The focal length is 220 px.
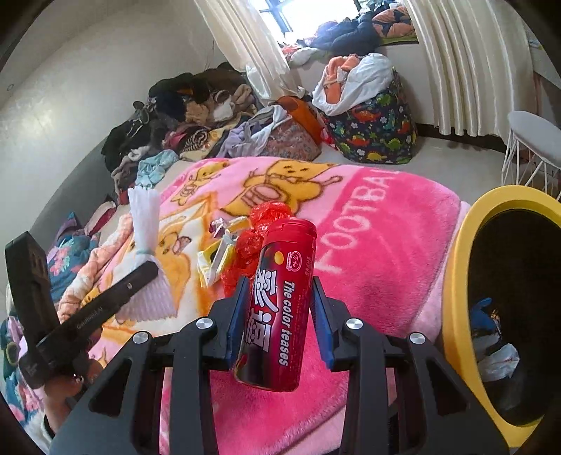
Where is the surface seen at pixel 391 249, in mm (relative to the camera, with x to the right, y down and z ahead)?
(121, 22, 209)

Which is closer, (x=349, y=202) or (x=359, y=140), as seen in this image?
(x=349, y=202)

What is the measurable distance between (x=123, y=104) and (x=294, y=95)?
5.826 ft

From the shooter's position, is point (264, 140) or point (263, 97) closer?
point (264, 140)

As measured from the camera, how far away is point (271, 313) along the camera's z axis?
0.094m

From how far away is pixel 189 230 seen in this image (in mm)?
415

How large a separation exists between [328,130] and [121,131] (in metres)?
1.654

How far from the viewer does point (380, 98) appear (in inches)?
30.87

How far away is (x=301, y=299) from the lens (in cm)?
10.0

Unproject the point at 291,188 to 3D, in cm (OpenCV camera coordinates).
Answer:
(2.0, -6.9, 35.7)

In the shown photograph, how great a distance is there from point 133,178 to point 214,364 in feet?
5.174

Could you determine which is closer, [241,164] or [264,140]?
[241,164]

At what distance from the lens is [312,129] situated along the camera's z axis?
148.6 cm

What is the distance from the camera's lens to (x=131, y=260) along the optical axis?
1.614 feet

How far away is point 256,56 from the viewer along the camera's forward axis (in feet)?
4.059

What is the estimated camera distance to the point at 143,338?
0.062m

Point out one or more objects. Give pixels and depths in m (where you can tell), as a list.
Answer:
- dinosaur-print bag (371,133): 0.947 m
- red plastic bag (259,241)
- yellow-rimmed trash bin (455,280): 0.117 m
- red candy tube (280,297): 0.097 m

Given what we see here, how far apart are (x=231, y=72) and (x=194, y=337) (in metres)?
2.042
